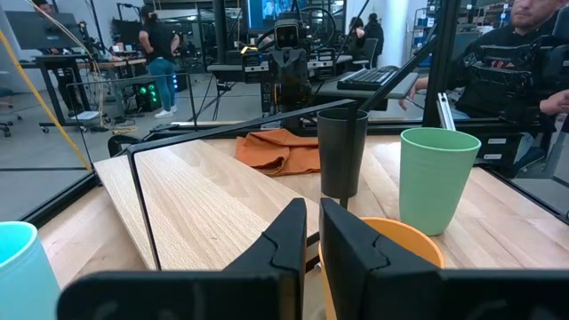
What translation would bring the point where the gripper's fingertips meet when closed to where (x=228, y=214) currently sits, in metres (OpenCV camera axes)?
(-0.080, 0.042, 0.232)

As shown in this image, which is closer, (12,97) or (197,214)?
(197,214)

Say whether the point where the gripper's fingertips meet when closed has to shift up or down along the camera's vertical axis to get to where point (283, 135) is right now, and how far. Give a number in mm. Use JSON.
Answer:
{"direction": "up", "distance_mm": 88}

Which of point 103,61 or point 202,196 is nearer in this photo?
point 202,196

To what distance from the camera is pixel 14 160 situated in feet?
10.091

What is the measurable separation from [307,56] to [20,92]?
6.073 m

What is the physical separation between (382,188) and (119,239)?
0.401 meters

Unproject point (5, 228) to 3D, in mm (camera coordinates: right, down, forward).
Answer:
(-252, 59, 255)

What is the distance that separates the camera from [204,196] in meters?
0.386

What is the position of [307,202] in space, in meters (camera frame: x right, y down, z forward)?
(0.026, 0.049, 0.362)

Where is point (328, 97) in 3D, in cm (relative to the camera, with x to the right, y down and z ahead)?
(14.7, -23.1, 101.3)

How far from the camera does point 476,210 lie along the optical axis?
41.0 cm

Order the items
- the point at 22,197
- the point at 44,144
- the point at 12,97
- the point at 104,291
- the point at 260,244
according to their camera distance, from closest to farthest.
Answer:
the point at 104,291 < the point at 260,244 < the point at 22,197 < the point at 44,144 < the point at 12,97

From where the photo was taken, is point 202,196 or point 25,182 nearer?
point 202,196

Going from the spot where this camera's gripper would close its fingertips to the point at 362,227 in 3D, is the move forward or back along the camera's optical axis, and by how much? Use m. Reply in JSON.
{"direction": "back", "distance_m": 0.030}

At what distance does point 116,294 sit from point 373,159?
603mm

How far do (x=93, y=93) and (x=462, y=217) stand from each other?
455.0 centimetres

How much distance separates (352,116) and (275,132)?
0.459 meters

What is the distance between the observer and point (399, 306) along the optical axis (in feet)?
0.155

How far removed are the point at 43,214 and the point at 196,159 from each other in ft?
0.767

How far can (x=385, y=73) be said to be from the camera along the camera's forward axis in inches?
44.31

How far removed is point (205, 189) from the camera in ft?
1.320

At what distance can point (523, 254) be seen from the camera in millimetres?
324

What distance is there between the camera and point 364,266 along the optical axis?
0.061 m

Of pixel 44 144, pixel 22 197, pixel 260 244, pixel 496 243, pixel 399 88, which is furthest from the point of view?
pixel 44 144

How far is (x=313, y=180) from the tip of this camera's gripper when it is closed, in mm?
427

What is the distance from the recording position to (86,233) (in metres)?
0.398
